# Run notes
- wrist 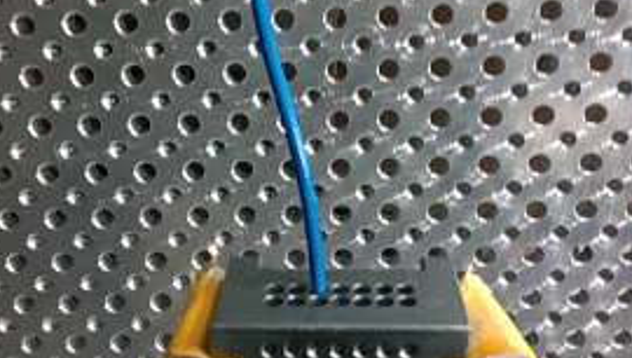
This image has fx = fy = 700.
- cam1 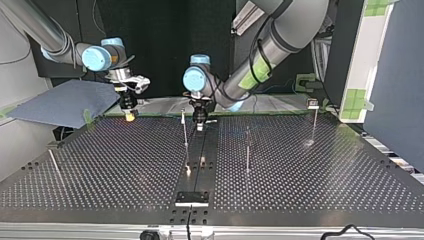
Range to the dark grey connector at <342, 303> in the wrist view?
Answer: approximately 11.5 centimetres
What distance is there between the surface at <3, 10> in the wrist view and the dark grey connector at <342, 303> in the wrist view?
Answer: approximately 21.9 centimetres
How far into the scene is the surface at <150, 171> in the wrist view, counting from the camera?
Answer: approximately 29.7 centimetres
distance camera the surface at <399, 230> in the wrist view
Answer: approximately 29.4 centimetres
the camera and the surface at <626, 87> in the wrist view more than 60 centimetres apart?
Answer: nope
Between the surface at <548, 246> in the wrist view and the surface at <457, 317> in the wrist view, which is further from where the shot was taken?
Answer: the surface at <548, 246> in the wrist view
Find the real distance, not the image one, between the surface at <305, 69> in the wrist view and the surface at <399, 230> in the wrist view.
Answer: approximately 7.7 centimetres
